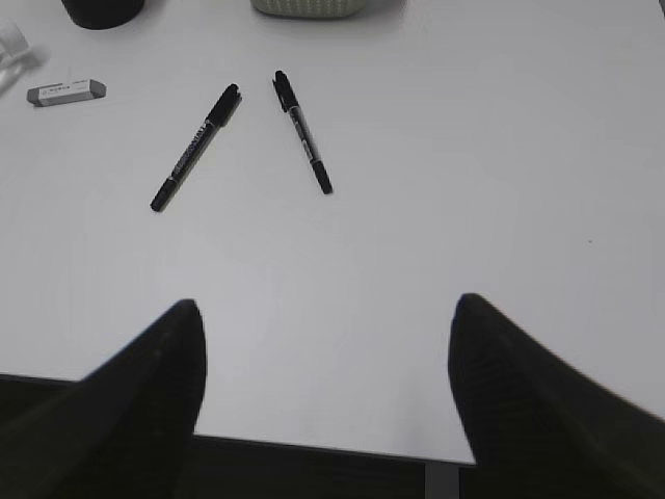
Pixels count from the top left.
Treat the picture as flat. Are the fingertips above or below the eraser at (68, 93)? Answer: In the picture, the fingertips are below the eraser at (68, 93).
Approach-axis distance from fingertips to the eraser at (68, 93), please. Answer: Roughly 362 mm ahead of the tips.
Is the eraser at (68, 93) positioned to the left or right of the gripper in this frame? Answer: Left.
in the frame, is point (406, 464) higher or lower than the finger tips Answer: Point (406, 464) is lower in the frame.
